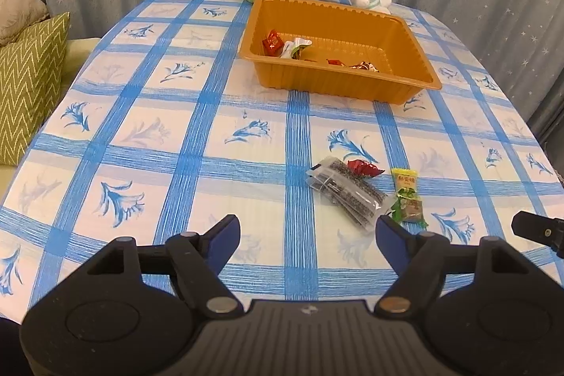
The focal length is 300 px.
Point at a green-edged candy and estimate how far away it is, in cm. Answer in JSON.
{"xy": [409, 209], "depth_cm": 28.4}
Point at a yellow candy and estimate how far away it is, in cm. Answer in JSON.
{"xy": [403, 180], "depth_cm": 31.0}
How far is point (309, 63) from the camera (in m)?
0.340
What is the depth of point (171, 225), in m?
0.237
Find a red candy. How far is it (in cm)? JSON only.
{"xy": [364, 169], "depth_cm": 29.8}
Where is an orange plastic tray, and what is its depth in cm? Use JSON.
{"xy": [411, 54], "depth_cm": 43.5}
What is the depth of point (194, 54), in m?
0.418
